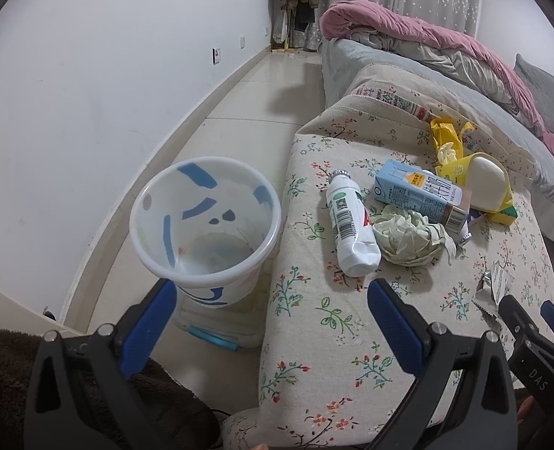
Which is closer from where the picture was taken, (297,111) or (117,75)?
(117,75)

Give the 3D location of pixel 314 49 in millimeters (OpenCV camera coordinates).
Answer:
(453, -2027, 2034)

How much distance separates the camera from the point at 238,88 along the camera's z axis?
1.202 metres

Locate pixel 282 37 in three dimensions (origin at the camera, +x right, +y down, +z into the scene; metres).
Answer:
(0.076, -2.040, 1.861)

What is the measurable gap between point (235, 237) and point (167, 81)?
2.052 ft

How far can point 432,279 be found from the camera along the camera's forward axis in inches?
7.77

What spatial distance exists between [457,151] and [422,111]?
3.39 inches

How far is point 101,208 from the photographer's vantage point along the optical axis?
18.08 inches

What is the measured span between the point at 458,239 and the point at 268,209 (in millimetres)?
246

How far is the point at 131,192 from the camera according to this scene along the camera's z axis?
566 mm

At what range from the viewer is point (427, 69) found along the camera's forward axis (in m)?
0.608

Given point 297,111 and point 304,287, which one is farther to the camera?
point 297,111

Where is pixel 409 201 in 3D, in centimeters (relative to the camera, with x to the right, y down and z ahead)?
(14.5, -2.5, 21.8)

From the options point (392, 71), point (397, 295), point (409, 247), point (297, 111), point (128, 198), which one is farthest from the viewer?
point (297, 111)

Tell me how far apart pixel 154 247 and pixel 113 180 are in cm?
37.1

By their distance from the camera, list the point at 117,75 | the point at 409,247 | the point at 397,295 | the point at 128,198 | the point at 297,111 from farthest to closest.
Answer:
the point at 297,111 → the point at 128,198 → the point at 117,75 → the point at 409,247 → the point at 397,295

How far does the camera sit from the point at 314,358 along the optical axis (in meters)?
0.156

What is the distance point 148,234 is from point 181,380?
33.7 cm

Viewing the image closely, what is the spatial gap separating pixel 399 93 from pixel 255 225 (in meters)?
0.318

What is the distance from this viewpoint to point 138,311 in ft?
0.240

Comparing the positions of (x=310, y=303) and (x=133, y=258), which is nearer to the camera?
(x=310, y=303)

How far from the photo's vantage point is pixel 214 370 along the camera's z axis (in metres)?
0.394

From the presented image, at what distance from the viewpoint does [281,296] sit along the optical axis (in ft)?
0.634
